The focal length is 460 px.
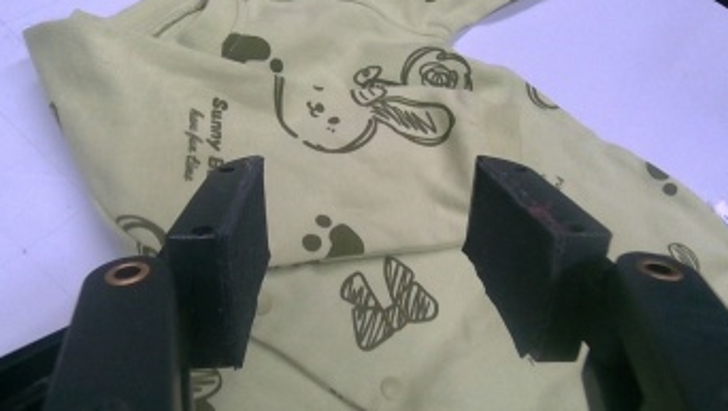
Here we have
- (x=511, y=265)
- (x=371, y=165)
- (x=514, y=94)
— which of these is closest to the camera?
(x=511, y=265)

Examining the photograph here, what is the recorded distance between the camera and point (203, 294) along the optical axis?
0.08 metres

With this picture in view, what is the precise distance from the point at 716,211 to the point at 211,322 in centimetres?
27.7

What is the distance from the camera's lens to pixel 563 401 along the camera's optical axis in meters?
0.18

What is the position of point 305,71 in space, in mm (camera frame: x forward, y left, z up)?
(237, 30, 68)

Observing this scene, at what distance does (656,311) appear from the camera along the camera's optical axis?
0.07m

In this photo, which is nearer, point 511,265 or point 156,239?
point 511,265

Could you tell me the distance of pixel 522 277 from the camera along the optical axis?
91mm

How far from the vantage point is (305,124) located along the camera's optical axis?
0.710 ft

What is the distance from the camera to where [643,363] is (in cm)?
6.4

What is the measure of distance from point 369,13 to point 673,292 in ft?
0.74

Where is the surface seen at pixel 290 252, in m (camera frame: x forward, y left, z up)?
(0.180, 0.029, -0.019)

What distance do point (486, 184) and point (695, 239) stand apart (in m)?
0.20

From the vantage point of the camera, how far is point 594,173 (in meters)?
0.25

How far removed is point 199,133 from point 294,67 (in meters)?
0.07

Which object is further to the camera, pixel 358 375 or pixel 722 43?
pixel 722 43

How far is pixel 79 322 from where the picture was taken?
63 millimetres

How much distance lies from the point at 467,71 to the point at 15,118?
21.2 centimetres

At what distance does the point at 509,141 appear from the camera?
0.751ft

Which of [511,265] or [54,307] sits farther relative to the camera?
[54,307]

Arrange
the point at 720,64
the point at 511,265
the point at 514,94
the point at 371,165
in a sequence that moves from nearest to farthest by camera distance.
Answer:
the point at 511,265
the point at 371,165
the point at 514,94
the point at 720,64

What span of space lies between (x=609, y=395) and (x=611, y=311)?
1.3 cm

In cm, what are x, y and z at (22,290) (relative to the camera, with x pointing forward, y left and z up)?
(16.2, 12.5, -3.1)
